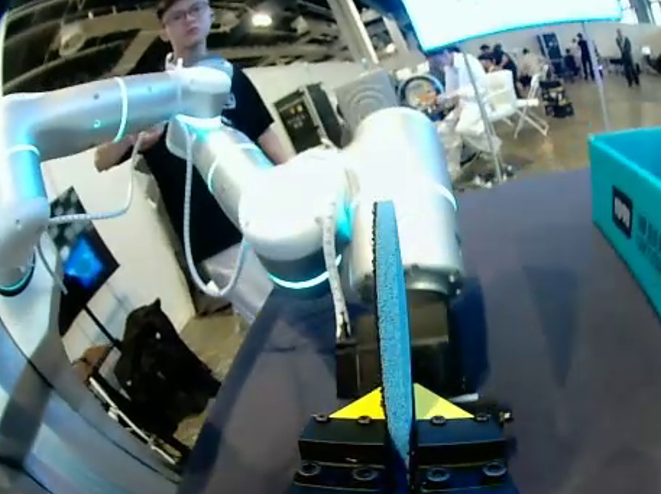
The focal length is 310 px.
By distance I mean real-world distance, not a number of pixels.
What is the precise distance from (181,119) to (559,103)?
4.744 meters

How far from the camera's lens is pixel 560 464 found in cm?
14.5

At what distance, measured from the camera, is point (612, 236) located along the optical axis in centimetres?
28.5

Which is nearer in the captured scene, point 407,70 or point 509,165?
point 509,165

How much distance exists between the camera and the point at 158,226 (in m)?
2.784

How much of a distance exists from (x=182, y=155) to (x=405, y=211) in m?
0.474

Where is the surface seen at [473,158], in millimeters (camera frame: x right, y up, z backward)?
(1340, 898, -2637)

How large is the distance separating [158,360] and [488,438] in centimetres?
198.3

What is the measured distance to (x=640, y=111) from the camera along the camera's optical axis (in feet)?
7.333

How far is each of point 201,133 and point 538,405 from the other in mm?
607

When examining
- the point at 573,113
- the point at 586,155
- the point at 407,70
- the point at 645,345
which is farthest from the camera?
the point at 407,70

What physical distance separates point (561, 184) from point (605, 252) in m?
0.251

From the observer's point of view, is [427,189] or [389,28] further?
[389,28]

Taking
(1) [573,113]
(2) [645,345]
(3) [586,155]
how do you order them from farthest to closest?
(1) [573,113] > (3) [586,155] > (2) [645,345]

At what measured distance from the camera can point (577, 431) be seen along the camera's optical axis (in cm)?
15.7

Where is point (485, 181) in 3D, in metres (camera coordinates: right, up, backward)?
(1.331, 0.612, -2.399)

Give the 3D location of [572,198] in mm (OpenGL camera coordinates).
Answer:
(432, 102, -425)

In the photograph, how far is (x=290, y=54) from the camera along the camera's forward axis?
5.503m

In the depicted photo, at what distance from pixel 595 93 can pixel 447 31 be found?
489.8 cm

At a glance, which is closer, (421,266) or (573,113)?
(421,266)

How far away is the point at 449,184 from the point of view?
0.858 feet

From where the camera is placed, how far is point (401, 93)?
2.800 m

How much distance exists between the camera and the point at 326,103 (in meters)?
4.811
